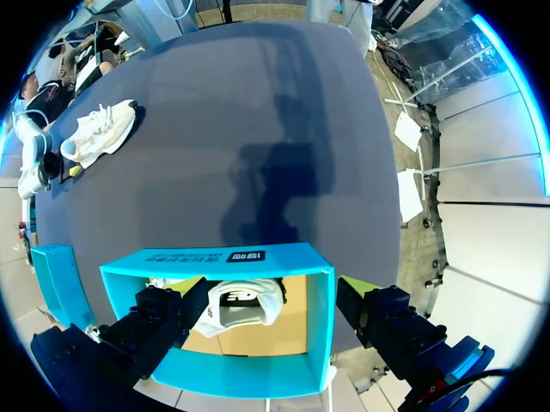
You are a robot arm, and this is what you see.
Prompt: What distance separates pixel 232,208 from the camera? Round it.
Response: 13 inches

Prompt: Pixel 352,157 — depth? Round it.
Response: 13 inches

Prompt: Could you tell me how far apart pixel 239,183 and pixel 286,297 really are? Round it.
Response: 10 inches

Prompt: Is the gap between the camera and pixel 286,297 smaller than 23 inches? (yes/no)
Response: yes

